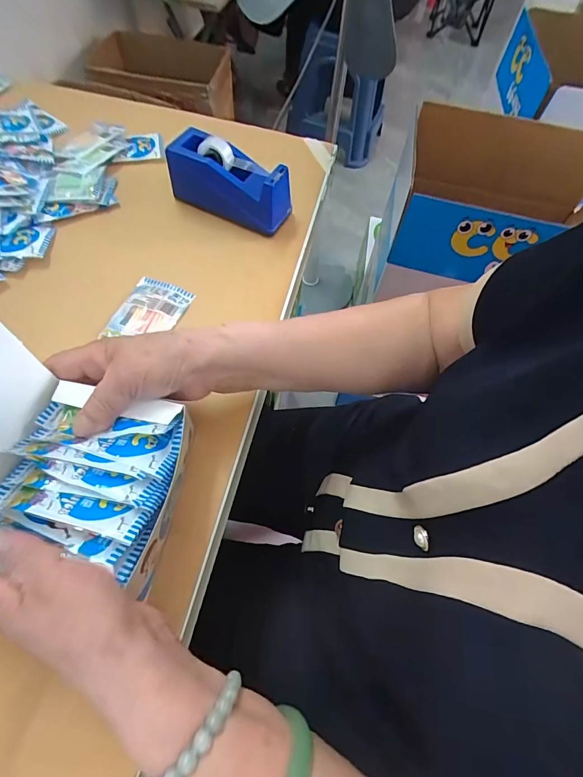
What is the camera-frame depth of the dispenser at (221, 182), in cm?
49.6
